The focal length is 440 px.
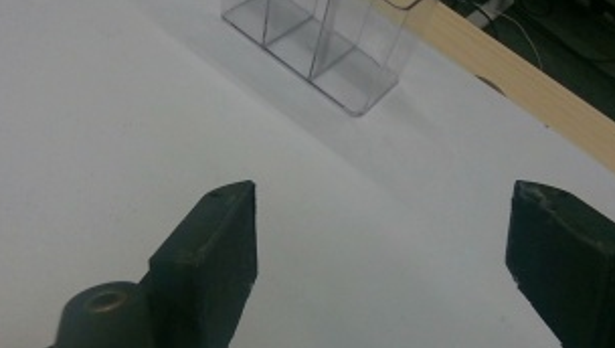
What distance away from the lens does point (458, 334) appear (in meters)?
0.223

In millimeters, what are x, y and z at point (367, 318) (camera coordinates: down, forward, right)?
(74, 220, 31)

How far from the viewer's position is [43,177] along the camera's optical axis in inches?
9.11

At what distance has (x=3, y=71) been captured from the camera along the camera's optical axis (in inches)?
10.32

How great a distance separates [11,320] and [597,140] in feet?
1.368

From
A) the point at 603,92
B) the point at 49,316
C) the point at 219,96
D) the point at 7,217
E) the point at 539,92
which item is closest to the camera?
the point at 49,316

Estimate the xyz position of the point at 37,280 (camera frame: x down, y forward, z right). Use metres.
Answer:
(0.048, 0.204, -0.120)

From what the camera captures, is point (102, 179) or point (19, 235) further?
point (102, 179)

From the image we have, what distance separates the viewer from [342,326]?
0.216m

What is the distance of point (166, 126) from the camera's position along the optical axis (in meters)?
0.262

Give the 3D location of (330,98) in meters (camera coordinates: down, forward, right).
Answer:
(-0.051, 0.298, 0.016)

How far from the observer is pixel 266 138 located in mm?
270

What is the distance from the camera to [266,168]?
0.258 meters

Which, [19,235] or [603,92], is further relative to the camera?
[603,92]

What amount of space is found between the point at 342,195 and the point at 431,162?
6.9 cm

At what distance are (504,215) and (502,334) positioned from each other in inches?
3.06

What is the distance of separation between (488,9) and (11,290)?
166.9 cm

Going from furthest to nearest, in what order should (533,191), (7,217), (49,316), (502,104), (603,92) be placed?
(603,92) > (502,104) > (7,217) > (49,316) > (533,191)

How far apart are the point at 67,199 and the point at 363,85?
0.611 ft

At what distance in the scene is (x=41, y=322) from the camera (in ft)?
0.639

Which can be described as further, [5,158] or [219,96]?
[219,96]

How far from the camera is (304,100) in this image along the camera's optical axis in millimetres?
293

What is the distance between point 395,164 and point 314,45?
0.092 metres
